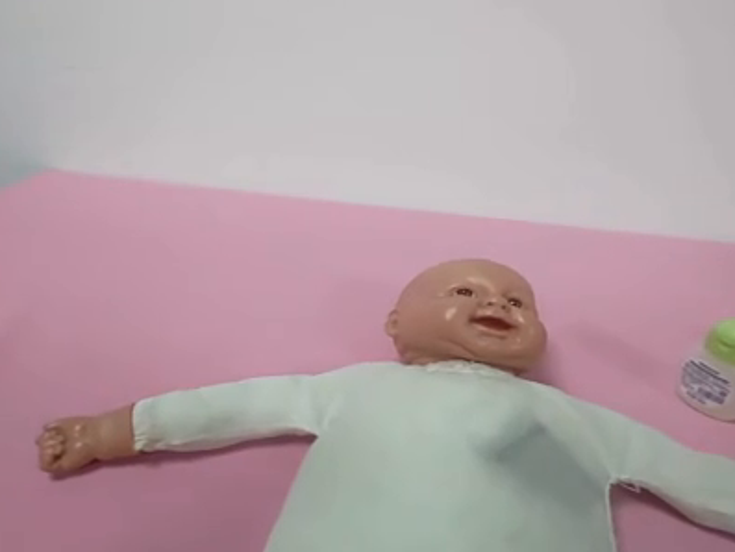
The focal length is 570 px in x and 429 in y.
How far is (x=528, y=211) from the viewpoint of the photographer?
1.19 m

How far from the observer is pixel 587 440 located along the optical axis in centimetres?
36.6

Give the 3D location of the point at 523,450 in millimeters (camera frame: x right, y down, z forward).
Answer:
(88, 124, 346)

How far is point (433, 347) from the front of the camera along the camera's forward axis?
1.344 feet

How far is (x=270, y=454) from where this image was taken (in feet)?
1.35

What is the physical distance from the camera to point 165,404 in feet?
1.30

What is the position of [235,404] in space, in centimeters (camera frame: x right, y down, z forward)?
(-8.3, 10.3, 40.1)

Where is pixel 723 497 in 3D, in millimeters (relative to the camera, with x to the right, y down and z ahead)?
(203, 162, 354)

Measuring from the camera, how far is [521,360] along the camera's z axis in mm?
403

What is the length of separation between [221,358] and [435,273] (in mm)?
195

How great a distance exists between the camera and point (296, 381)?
1.373ft

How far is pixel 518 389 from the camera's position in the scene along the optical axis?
15.10 inches

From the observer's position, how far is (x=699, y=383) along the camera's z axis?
449mm
